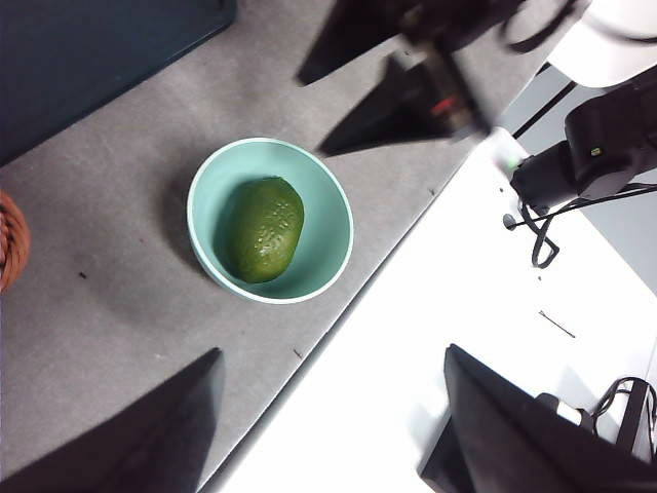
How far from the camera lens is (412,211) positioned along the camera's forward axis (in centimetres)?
45.3

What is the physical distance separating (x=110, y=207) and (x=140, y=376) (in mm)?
117

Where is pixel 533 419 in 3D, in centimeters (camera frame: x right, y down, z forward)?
(3.5, 3.1, 8.3)

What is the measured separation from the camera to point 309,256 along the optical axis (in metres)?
0.361

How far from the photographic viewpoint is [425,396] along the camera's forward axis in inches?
15.73

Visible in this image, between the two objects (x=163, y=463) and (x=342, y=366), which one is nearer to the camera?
(x=163, y=463)

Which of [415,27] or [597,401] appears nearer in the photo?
[415,27]

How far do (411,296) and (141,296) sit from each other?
226mm

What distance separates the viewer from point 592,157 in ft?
1.383

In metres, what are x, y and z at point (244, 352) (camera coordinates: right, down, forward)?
(-0.067, 0.077, 0.342)

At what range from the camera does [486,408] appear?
0.093 metres

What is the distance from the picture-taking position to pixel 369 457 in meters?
0.362

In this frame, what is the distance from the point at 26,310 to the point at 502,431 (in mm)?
298

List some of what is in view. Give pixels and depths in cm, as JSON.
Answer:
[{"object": "avocado", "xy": [265, 227], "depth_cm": 32.1}, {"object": "bowl", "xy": [339, 221], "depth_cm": 35.5}]

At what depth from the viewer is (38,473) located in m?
0.070

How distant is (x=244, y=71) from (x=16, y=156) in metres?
0.190

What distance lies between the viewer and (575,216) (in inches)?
22.25

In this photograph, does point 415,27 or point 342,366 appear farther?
point 342,366
